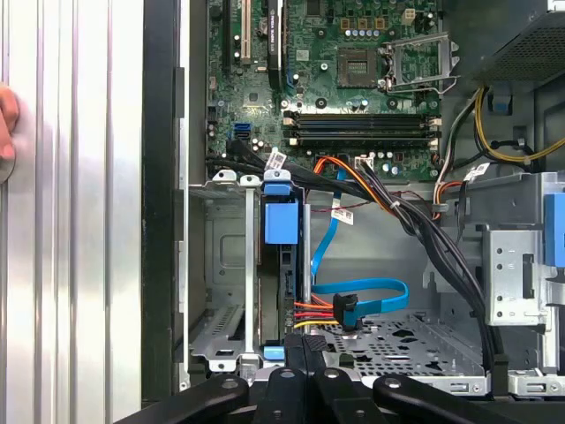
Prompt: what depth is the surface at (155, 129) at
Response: 21.3cm

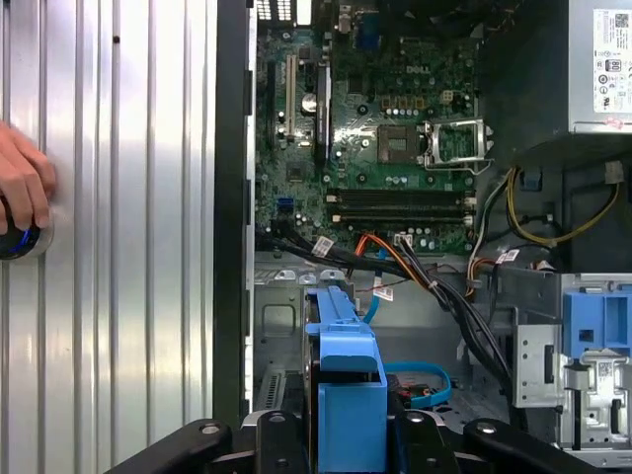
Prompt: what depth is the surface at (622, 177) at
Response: 35.4cm

